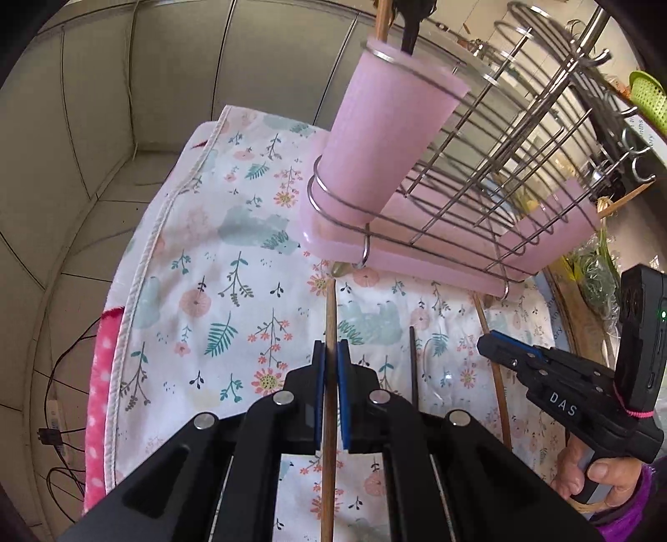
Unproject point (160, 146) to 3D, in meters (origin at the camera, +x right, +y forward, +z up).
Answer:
(-0.747, 0.812, 0.601)

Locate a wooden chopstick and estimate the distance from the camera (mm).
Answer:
[329, 317], 156 mm

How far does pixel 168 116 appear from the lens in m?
0.70

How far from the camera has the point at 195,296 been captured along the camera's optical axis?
15.9 centimetres

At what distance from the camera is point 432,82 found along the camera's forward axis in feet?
0.28

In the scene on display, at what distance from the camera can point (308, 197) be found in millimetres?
185

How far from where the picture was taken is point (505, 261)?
0.737 ft

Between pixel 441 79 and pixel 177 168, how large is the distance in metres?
0.24

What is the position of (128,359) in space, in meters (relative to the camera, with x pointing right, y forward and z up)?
(-0.128, 0.119, -0.047)

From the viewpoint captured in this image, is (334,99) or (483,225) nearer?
(483,225)

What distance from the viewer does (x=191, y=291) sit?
15.9 centimetres

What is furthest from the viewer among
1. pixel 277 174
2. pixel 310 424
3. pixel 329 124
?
pixel 329 124

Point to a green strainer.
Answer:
(650, 96)

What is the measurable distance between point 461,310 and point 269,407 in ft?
0.73

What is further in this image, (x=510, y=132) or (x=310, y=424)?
(x=510, y=132)

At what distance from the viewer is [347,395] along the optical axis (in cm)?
8.3

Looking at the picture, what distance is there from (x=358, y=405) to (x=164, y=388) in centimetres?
12.4

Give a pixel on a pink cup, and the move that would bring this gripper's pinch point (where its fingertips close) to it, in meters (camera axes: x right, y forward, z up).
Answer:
(388, 138), offset (0.031, -0.011, 0.113)

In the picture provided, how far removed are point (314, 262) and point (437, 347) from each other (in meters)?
0.13

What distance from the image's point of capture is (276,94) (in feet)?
2.35
